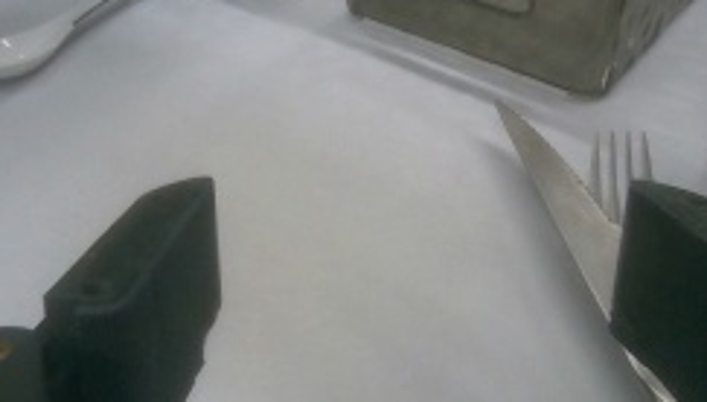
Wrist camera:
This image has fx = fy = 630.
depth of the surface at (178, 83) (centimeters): 32.3
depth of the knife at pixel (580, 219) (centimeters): 21.4
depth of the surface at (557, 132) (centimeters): 26.1
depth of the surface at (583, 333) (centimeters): 19.8
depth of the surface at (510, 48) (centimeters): 27.9
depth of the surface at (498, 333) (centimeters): 20.2
